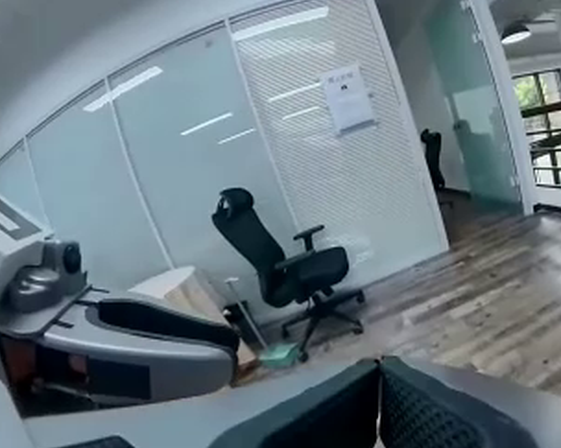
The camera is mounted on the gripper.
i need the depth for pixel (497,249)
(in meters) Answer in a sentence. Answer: Looking through the camera, pixel (497,249) is about 1.662 meters away.
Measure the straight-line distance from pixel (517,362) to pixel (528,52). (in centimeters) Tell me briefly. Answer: Straight-line distance, pixel (517,362) to pixel (528,52): 646.4 centimeters.
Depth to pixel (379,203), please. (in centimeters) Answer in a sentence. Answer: Relative to the camera, pixel (379,203) sits at a depth of 208.4 centimeters.
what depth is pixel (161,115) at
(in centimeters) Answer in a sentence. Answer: Pixel (161,115) appears at a camera distance of 222.1 centimeters.
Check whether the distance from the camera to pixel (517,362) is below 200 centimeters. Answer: Yes
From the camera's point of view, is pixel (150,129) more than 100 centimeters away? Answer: Yes
